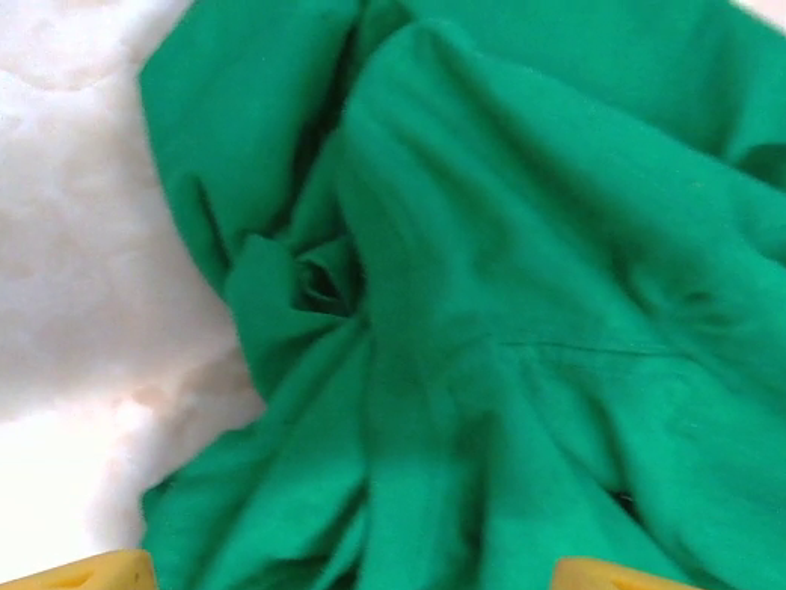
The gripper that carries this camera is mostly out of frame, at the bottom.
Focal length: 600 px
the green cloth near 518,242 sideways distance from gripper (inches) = 1.7 right
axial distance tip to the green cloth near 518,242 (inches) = 3.3
